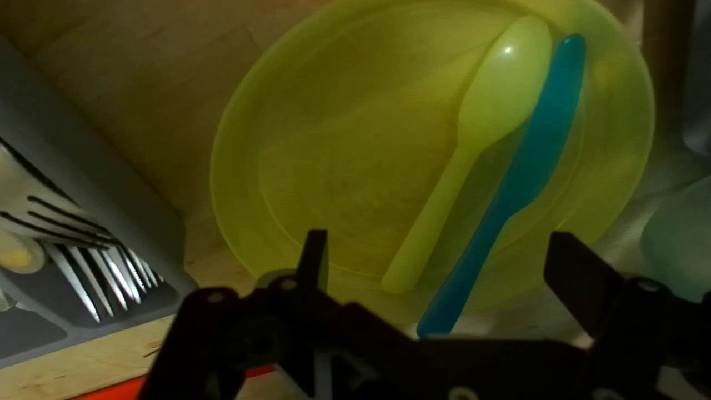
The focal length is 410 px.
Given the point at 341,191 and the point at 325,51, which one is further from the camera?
the point at 341,191

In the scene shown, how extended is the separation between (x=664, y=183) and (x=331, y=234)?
0.576 feet

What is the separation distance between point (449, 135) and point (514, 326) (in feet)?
0.595

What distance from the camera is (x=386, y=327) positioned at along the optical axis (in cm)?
9.0

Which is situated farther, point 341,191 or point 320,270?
point 341,191

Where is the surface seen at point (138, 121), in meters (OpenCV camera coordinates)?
(-0.089, -0.032, 0.165)

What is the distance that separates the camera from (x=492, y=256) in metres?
0.229

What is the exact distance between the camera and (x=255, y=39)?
0.148 meters

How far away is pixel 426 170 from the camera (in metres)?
0.192

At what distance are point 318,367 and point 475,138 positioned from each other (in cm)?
11.9

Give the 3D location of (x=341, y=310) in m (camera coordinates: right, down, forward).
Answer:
(-0.004, 0.026, 0.096)

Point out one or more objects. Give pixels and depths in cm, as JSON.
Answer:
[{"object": "yellow spoon", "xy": [500, 83], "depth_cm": 15.9}, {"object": "yellow translucent plate", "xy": [344, 145], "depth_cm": 18.1}, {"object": "blue knife", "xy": [536, 150], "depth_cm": 17.5}]

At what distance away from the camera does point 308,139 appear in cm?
17.7

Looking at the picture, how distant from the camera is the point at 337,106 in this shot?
168 mm

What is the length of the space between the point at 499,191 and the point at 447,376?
12.5 centimetres

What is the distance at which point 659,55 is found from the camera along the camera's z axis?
0.164 meters

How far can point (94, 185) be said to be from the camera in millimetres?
134
